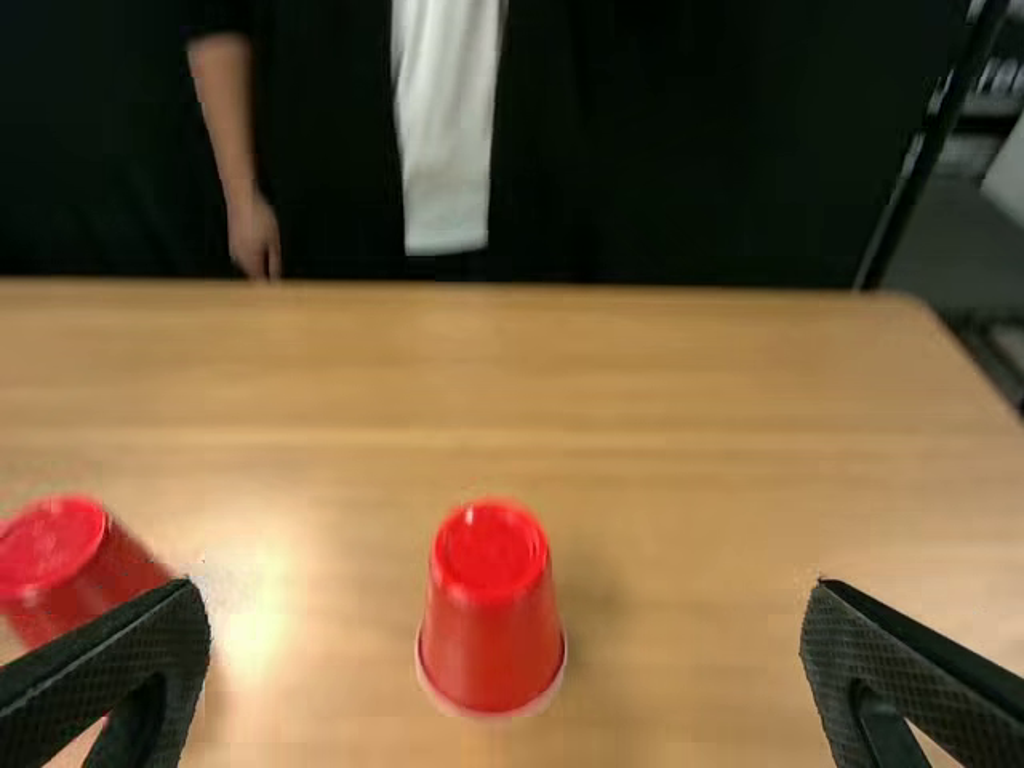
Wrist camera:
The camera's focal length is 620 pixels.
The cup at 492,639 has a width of 7.2 cm.
